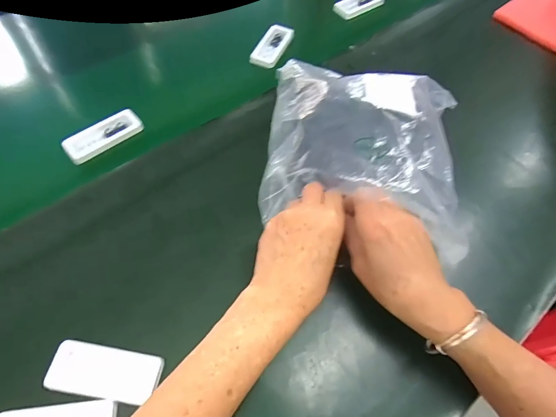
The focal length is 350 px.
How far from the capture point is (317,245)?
0.288 meters

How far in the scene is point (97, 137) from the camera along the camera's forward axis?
43.5cm

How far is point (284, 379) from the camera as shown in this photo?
300mm

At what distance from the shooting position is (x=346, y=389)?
1.000 feet

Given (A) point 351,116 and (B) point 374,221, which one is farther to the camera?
(A) point 351,116

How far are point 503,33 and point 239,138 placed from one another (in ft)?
1.577

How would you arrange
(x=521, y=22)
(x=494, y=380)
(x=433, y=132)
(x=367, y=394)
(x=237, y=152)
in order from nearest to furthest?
1. (x=494, y=380)
2. (x=367, y=394)
3. (x=433, y=132)
4. (x=237, y=152)
5. (x=521, y=22)

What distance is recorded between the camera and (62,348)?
29.4 centimetres

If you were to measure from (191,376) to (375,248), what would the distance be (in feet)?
0.556

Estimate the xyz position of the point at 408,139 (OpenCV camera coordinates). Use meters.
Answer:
(0.125, -0.066, 0.339)

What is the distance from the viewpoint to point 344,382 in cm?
30.7

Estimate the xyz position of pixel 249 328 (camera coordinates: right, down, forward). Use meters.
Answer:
(-0.021, 0.086, 0.255)

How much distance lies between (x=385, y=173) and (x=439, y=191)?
6.6 centimetres

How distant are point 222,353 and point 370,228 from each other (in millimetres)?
153

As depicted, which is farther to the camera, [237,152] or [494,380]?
[237,152]

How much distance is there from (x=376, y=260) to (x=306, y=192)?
9.0 centimetres

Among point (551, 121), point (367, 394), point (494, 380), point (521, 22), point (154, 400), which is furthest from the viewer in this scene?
point (521, 22)

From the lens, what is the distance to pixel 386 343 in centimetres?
32.5

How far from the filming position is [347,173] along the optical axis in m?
0.326

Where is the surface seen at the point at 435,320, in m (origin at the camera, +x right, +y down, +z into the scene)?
(0.122, 0.087, 0.275)

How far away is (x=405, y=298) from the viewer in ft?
0.922

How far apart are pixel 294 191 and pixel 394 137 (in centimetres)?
10.7
